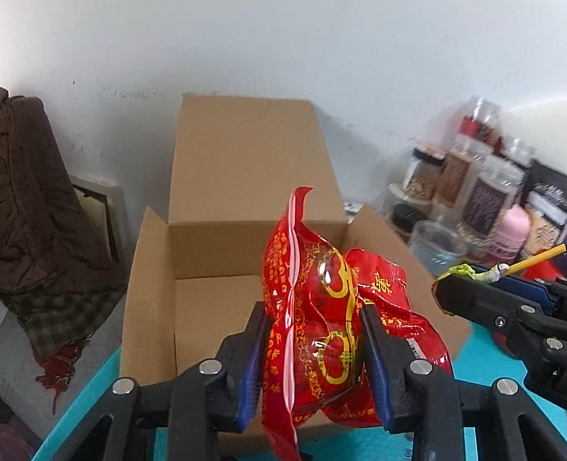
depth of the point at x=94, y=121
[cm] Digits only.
65.9
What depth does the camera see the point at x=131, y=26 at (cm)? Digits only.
50.2
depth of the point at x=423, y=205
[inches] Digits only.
17.7
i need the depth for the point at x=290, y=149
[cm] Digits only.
42.9
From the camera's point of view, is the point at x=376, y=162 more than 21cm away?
Yes
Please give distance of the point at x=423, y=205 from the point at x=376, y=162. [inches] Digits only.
4.9
